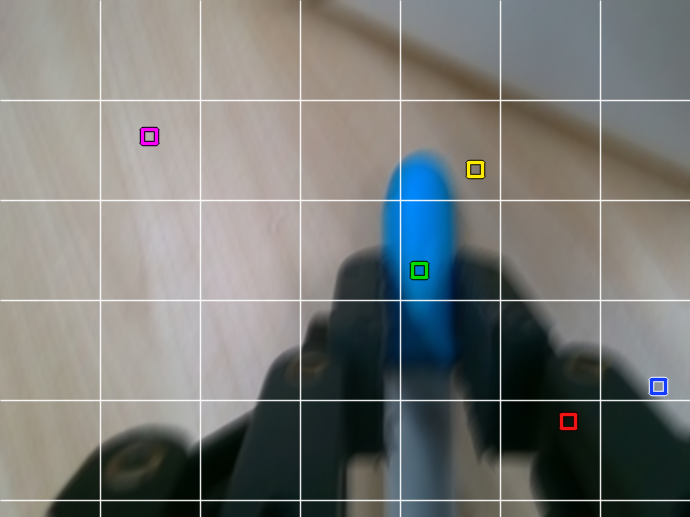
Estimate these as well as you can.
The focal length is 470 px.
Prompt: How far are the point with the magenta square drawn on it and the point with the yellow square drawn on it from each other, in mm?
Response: 86 mm

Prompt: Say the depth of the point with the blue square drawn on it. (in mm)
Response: 106 mm

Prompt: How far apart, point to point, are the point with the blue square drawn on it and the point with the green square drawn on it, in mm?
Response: 68 mm

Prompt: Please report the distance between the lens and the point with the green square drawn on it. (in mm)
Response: 90 mm

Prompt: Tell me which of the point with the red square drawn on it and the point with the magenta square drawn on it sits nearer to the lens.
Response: the point with the red square drawn on it

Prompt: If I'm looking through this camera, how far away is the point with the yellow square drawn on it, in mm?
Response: 120 mm

